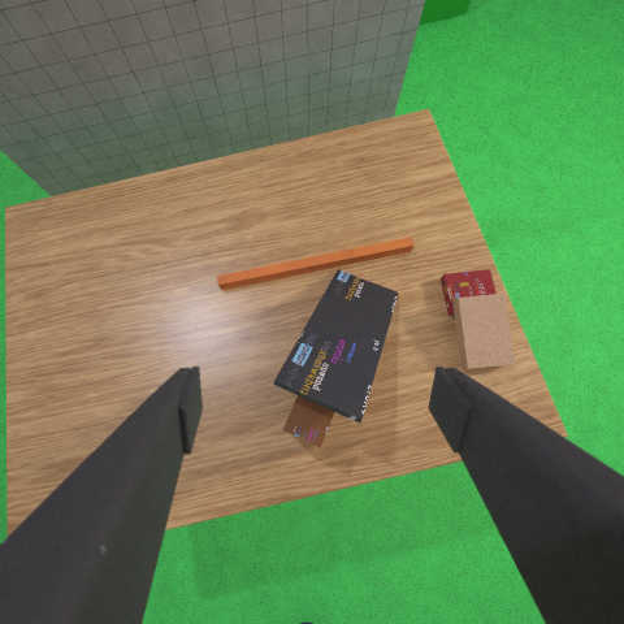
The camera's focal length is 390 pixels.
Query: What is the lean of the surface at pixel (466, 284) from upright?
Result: 90 deg
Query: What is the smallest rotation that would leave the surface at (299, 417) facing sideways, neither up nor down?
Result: 90 deg
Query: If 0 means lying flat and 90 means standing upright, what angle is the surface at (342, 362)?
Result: 36 deg
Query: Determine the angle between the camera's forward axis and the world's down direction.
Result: 17 deg
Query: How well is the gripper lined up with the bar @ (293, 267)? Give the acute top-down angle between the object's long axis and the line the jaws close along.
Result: 10 deg
